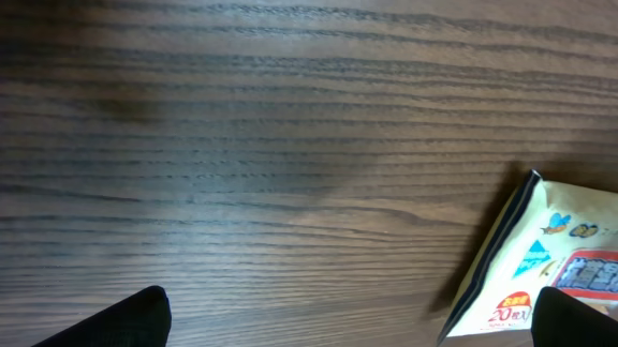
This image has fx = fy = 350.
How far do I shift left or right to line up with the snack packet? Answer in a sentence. My estimate is 170 mm to the right.
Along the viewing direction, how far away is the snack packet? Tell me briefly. Approximately 245 mm.
